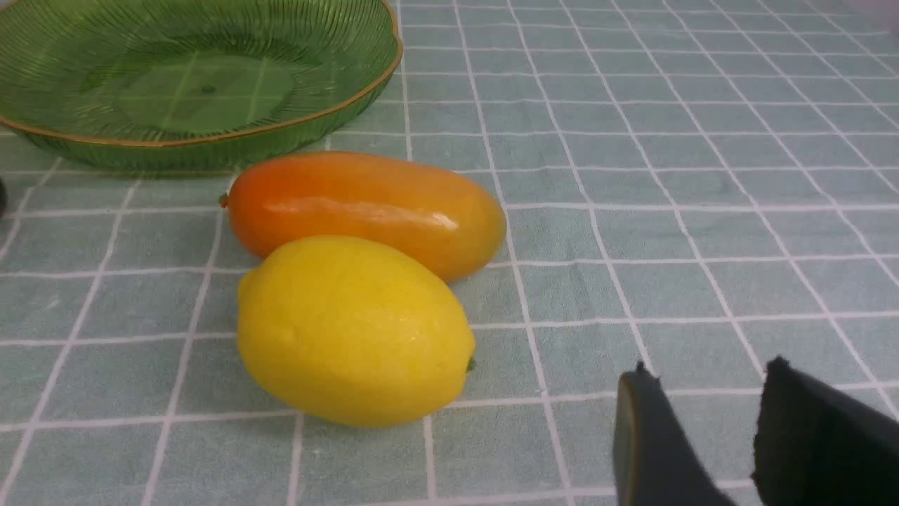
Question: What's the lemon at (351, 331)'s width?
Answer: 8.2 centimeters

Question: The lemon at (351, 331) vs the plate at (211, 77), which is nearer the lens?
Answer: the lemon

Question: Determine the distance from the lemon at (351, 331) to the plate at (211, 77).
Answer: 29.2 centimeters

